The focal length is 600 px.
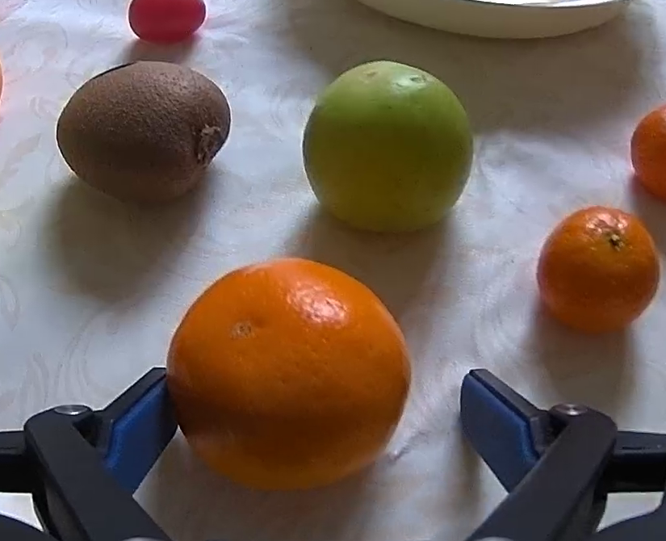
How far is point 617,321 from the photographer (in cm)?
15.6

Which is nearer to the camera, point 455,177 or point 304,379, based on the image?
point 304,379

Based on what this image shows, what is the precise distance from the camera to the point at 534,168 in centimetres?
20.2

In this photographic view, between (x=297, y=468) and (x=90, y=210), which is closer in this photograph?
(x=297, y=468)

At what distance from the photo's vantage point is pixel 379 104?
163 mm

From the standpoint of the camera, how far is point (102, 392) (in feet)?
0.53

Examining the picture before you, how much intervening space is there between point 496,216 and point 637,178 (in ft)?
0.20

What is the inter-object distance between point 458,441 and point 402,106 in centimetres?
9.2

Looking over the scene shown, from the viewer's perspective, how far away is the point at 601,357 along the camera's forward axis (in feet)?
0.54

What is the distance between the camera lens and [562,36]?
243mm

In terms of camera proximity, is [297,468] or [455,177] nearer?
[297,468]

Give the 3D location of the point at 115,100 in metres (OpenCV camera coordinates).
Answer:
(-0.069, -0.054, 0.177)

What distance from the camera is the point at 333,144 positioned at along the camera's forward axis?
169mm

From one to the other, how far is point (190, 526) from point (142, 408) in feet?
0.15

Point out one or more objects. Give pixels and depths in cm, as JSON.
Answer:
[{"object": "large orange", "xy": [290, 372], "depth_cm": 12.0}, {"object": "cream oval dish", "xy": [474, 6], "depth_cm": 20.9}, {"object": "kiwi", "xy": [144, 129], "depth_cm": 17.4}]

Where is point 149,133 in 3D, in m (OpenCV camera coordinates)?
(-0.056, -0.041, 0.174)

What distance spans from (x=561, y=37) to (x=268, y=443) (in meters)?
0.22

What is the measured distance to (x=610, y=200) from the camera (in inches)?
7.65
